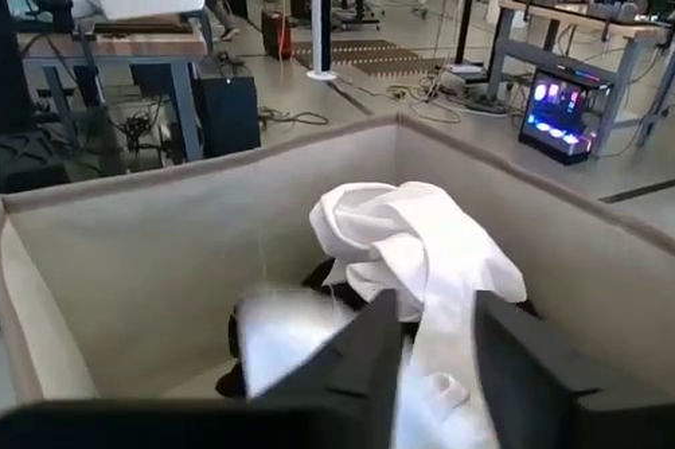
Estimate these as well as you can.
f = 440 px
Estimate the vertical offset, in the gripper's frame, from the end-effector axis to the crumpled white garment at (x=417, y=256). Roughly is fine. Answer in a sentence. The up/down offset of the crumpled white garment at (x=417, y=256) from the tool axis, in the end effector's frame, is 4 cm down.
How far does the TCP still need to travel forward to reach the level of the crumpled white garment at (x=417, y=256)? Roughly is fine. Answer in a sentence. Moving straight along its axis, the tool tip reaches the level of the crumpled white garment at (x=417, y=256) after 14 cm.
